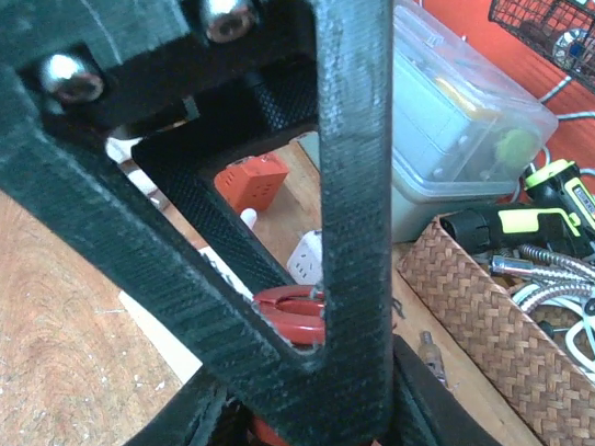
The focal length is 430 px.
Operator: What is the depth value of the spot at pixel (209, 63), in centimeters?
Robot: Estimated at 5.8 cm.
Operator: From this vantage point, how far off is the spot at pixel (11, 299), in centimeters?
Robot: It's about 31.1 cm away.
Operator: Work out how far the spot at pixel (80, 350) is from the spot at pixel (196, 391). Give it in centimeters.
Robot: roughly 28.2 cm
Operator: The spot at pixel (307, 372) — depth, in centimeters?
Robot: That's 6.3 cm.
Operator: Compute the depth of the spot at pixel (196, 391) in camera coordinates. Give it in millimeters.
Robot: About 69 mm.
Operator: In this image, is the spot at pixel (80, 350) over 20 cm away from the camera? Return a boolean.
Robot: true
